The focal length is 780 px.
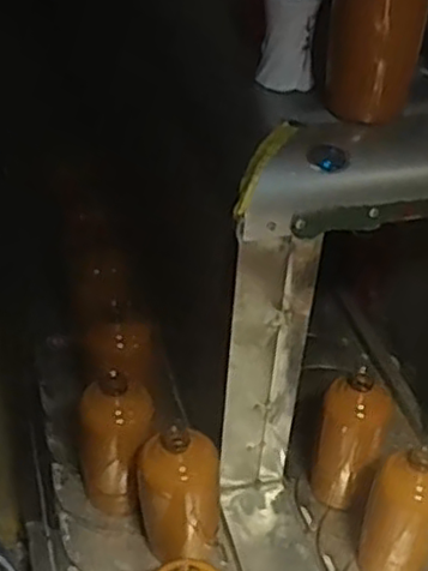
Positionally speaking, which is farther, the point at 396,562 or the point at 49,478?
the point at 49,478

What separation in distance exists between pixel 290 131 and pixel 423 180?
13.4 centimetres

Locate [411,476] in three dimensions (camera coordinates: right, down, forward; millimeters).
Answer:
(201, 194, 762)

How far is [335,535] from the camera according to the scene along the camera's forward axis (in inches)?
35.25

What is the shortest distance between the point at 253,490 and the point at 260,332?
23.8 centimetres

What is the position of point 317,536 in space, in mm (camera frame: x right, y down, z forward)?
(122, 298, 888)

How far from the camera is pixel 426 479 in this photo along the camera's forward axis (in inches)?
29.85

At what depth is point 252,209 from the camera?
692 millimetres

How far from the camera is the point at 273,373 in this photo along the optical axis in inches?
32.60

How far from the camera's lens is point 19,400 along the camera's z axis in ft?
3.57

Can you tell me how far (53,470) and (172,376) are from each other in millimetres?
210

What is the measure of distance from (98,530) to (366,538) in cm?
30.3

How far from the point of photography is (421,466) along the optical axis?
756mm

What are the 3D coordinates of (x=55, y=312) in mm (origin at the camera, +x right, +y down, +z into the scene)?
(-235, 43, 1180)

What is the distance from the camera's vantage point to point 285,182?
0.70 meters

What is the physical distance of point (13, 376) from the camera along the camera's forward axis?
1.13 metres

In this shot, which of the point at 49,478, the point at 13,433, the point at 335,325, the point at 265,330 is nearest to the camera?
the point at 265,330

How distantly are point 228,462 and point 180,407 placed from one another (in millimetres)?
186

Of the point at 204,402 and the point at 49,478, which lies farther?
the point at 204,402

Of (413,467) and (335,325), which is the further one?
(335,325)

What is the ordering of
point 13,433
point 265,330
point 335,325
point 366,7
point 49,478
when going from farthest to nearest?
point 335,325, point 13,433, point 49,478, point 265,330, point 366,7

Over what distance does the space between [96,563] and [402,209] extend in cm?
49.9

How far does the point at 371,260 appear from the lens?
1.19m
